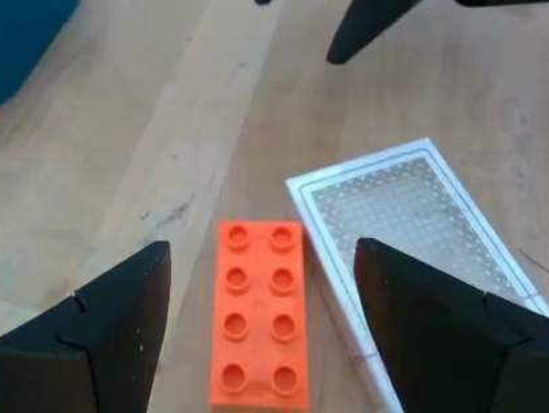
1. In 3D, how far are the fingertips from the white card pack @ [410, 241]?
Approximately 7.5 cm.
2. How far is the orange brick @ [260, 314] from the end of the gripper fingers?
Approximately 4.1 cm.
